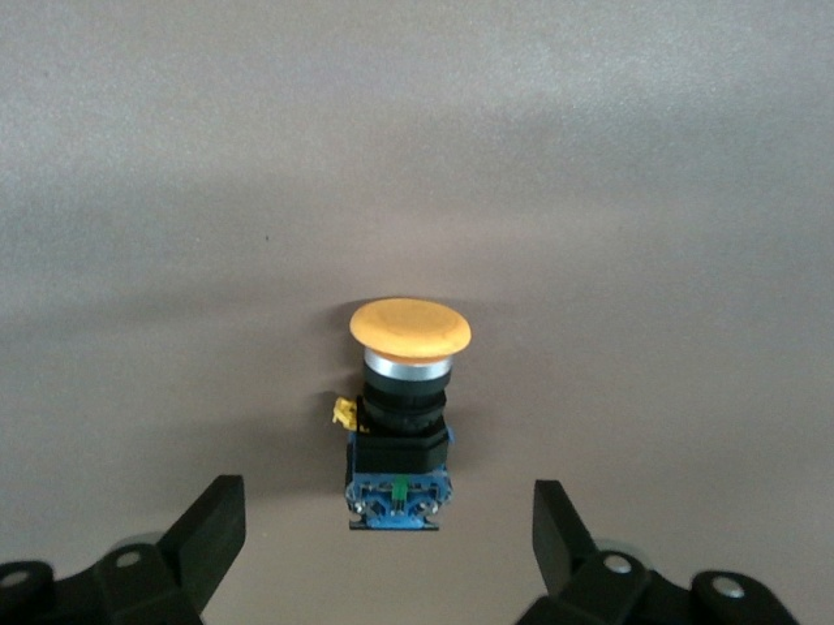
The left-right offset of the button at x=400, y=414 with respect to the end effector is 0.004 meters to the right.
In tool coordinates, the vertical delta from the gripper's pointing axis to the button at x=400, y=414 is 0.031 meters up.
